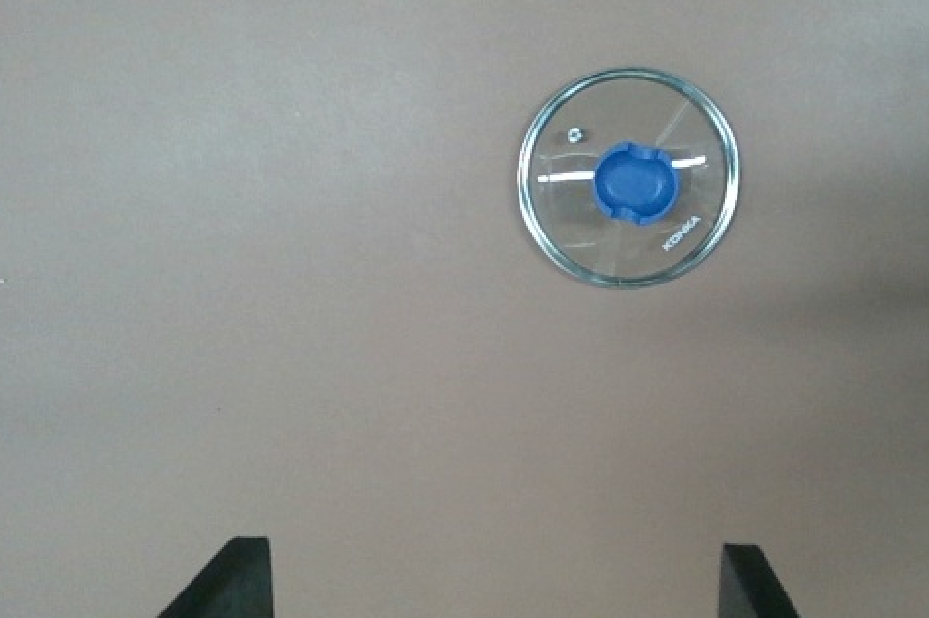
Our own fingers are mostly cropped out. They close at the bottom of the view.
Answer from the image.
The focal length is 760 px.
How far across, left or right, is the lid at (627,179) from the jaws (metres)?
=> 0.07 metres right
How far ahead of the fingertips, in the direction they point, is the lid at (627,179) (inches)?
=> 16 inches
